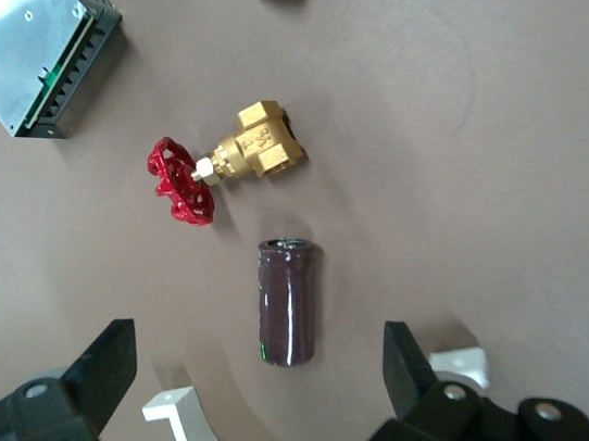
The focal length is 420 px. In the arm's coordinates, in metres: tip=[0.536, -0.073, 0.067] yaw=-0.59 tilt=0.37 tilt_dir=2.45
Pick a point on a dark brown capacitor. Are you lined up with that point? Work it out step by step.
Dark brown capacitor: at (287, 303)
Spot straight below the gripper: (307, 298)
Offset right in the image ≈ -0.010 m
Offset up in the image ≈ -0.002 m
Image right, in the arm's axes = (cos(yaw), sin(yaw)) = (cos(-0.59), sin(-0.59)) = (0.831, -0.556)
Image up, in the arm's axes = (-sin(yaw), cos(yaw)) = (0.556, 0.831)
Move = offset right * image right + offset up * image up = -0.010 * (0.831, -0.556) + (-0.002) * (0.556, 0.831) = (-0.009, 0.004) m
Goal = tip + move = (0.536, -0.073) + (-0.009, 0.004) = (0.527, -0.069) m
Distance to move = sqrt((-0.009)^2 + 0.004^2) = 0.010 m
Lined up (within 0.02 m)? 0.010 < 0.02, so yes
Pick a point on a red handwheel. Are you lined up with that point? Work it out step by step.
Red handwheel: at (190, 203)
Spot straight below the gripper: (307, 298)
Offset right in the image ≈ -0.056 m
Offset up in the image ≈ 0.050 m
Image right, in the arm's axes = (cos(yaw), sin(yaw)) = (cos(-0.59), sin(-0.59)) = (0.831, -0.556)
Image up, in the arm's axes = (-sin(yaw), cos(yaw)) = (0.556, 0.831)
Move = offset right * image right + offset up * image up = -0.056 * (0.831, -0.556) + 0.050 * (0.556, 0.831) = (-0.019, 0.073) m
Goal = tip + move = (0.536, -0.073) + (-0.019, 0.073) = (0.517, 0.000) m
Distance to move = sqrt((-0.019)^2 + 0.073^2) = 0.075 m
Lined up (within 0.02 m)? 0.075 >= 0.02, so no
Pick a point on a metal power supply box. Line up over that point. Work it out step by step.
Metal power supply box: at (22, 29)
Spot straight below the gripper: (307, 298)
Offset right in the image ≈ -0.173 m
Offset up in the image ≈ 0.154 m
Image right, in the arm's axes = (cos(yaw), sin(yaw)) = (cos(-0.59), sin(-0.59)) = (0.831, -0.556)
Image up, in the arm's axes = (-sin(yaw), cos(yaw)) = (0.556, 0.831)
Move = offset right * image right + offset up * image up = -0.173 * (0.831, -0.556) + 0.154 * (0.556, 0.831) = (-0.058, 0.224) m
Goal = tip + move = (0.536, -0.073) + (-0.058, 0.224) = (0.478, 0.151) m
Distance to move = sqrt((-0.058)^2 + 0.224^2) = 0.231 m
Already lined up (within 0.02 m)? 0.231 >= 0.02, so no
